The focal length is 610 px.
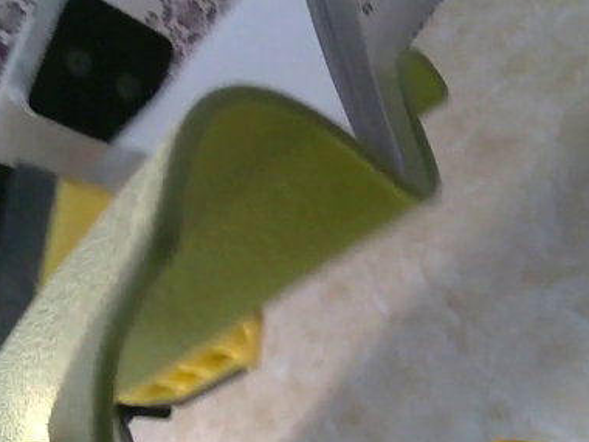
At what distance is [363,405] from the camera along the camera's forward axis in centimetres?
44.6

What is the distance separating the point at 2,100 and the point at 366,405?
340 millimetres

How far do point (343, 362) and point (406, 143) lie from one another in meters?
0.399

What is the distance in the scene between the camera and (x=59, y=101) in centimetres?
19.0

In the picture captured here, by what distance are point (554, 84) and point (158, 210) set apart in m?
0.484

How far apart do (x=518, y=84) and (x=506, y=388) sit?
0.895 ft

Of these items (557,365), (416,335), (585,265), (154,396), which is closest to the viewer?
(154,396)

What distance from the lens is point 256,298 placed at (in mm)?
127

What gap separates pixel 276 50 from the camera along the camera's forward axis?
124 mm

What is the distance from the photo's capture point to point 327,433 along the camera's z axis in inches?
17.93

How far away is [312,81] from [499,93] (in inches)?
18.37

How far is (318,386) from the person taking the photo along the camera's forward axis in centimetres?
49.3

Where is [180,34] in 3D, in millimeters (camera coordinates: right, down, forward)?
(-123, -200, 657)

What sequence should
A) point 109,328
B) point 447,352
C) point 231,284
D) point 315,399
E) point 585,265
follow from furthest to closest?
point 315,399, point 447,352, point 585,265, point 231,284, point 109,328

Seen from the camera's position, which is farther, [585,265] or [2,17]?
[2,17]

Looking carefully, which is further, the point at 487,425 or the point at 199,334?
the point at 487,425

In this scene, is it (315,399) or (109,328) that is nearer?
(109,328)

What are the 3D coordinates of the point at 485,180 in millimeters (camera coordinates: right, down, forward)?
(151, -31, 490)

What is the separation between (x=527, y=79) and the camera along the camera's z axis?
20.58 inches

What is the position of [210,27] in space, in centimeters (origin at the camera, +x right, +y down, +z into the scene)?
(-9.3, -21.1, 67.0)

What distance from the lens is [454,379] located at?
40.4cm

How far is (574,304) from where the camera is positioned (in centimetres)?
37.4

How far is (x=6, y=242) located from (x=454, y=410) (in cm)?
31.6
